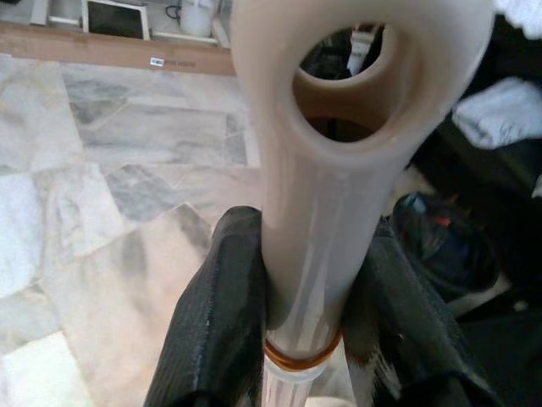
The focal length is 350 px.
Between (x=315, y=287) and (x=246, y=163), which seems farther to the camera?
(x=246, y=163)

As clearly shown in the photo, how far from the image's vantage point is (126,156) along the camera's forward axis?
1052mm

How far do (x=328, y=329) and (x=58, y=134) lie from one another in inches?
46.33

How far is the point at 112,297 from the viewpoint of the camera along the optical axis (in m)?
0.790

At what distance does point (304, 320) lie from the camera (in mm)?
77

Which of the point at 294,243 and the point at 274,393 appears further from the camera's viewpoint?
the point at 274,393

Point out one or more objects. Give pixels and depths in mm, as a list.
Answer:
- broom handle (327,211): 57 mm

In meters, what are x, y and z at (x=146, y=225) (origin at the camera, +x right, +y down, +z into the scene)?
(-0.345, 0.060, 0.926)

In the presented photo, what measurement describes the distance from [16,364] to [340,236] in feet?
2.780

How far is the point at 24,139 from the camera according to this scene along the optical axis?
98.3 cm

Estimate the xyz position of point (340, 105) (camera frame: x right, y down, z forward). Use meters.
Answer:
(0.012, -0.018, 0.065)

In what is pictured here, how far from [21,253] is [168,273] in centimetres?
33.3

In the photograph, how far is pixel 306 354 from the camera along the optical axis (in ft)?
0.289

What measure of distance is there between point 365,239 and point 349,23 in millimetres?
37

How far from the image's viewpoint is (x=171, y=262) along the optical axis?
88.1 cm

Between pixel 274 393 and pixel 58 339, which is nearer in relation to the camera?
pixel 274 393

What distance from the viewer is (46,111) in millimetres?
1072

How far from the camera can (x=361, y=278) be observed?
0.238 feet
